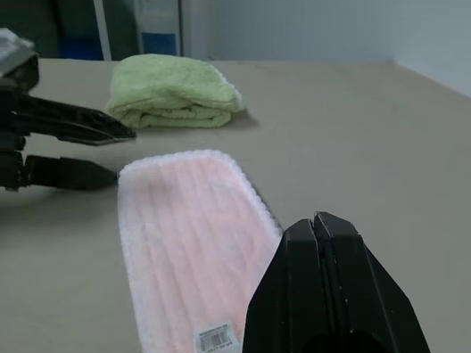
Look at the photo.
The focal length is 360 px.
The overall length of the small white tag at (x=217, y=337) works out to 0.9 inches.
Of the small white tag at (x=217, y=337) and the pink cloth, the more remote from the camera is the pink cloth.
